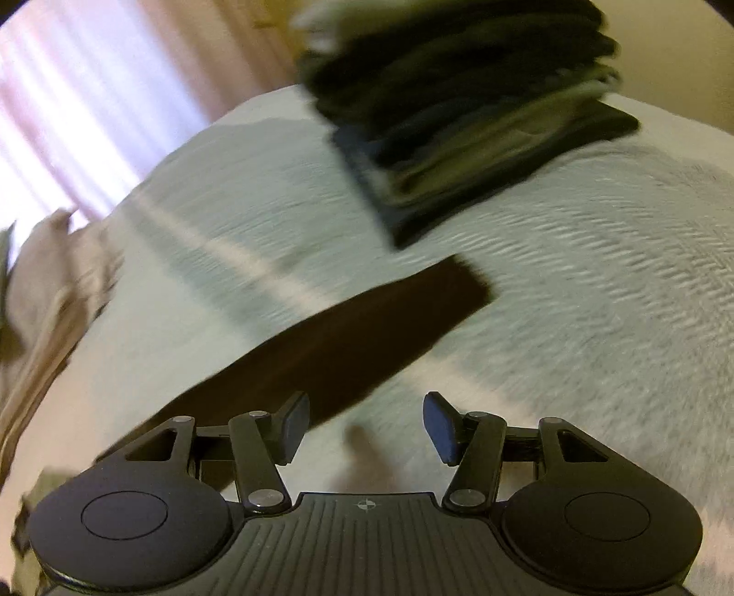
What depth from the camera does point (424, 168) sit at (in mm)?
244

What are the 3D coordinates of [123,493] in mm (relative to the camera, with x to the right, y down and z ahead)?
(-45, 34, 48)

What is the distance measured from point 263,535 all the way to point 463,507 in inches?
1.38

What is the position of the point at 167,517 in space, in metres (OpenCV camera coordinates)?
(-0.032, 0.034, 0.045)

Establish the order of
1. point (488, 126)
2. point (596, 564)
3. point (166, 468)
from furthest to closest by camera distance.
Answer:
point (488, 126) → point (166, 468) → point (596, 564)

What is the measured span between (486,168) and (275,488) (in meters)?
0.272

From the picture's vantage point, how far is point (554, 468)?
0.198ft

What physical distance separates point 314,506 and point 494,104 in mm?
295

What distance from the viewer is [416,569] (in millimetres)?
39

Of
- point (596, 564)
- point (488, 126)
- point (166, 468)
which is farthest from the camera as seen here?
point (488, 126)

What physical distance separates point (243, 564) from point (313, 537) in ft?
0.040

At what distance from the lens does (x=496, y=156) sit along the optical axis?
245 millimetres

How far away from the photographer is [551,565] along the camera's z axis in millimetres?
36

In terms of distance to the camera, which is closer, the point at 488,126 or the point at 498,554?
the point at 498,554

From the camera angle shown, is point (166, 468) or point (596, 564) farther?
point (166, 468)

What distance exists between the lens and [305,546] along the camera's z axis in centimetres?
4.4

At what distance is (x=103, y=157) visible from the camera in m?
1.154

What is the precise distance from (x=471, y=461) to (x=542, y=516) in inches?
0.98

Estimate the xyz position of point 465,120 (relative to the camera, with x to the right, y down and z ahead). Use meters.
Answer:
(0.085, -0.155, 0.230)

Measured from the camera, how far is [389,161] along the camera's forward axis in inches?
9.80

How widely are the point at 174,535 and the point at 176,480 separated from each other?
1.7 cm

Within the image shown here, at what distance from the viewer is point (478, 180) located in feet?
0.829

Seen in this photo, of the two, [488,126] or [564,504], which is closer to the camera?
[564,504]
